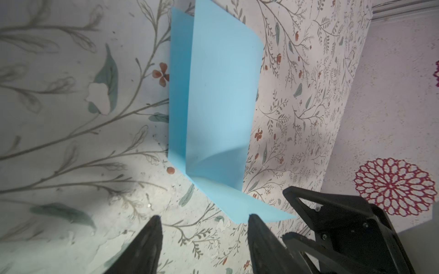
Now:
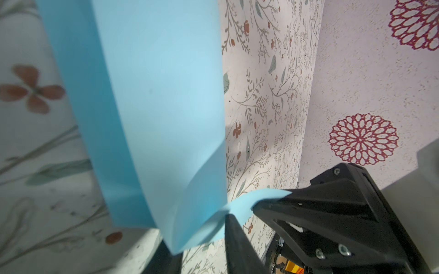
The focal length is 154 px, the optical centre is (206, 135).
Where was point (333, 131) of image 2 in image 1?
[360, 170]
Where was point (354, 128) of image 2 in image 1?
[384, 172]
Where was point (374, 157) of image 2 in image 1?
[406, 208]
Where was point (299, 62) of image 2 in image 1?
[328, 94]
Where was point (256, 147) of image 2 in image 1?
[273, 156]
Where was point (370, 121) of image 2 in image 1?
[404, 168]
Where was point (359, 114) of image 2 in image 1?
[392, 158]
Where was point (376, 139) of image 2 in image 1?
[410, 189]
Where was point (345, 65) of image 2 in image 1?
[381, 106]
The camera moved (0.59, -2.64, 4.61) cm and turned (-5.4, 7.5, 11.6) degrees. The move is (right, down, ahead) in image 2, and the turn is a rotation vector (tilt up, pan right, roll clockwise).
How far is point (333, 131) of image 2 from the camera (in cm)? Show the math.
Same point in image 1: (360, 170)
Lens distortion: small
With the camera's turn undone = (360, 170) rotated by (5.4, -7.5, -11.6) degrees = (325, 126)
Parallax in x = 325 - 333 = -8 px, too small to triangulate
Depth ~ 58.4 cm
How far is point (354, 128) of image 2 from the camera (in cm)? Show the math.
Same point in image 1: (384, 172)
Lens distortion: small
With the camera's turn undone = (384, 172) rotated by (5.4, -7.5, -11.6) degrees = (344, 124)
Parallax in x = 344 - 354 = -10 px
Pixels from centre = 344 - 206 = 138 px
Depth = (focal length * move right - pixels from centre * move ahead) / parallax = (154 * 0.59 - 138 * 4.61) / (-10) = (90.86 - 636.18) / (-10) = -545.32 / (-10) = 54.5 cm
